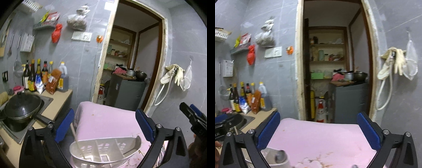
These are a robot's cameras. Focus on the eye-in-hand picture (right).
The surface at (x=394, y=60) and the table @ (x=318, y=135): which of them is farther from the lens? The surface at (x=394, y=60).
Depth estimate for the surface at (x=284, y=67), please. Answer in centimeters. 73.2 centimeters.
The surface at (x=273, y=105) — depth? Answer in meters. 0.778 meters.
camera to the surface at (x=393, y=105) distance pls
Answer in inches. 23.7 inches.
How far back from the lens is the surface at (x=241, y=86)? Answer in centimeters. 69.6 centimeters.
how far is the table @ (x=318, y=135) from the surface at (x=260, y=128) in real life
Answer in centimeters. 41.3 centimeters.
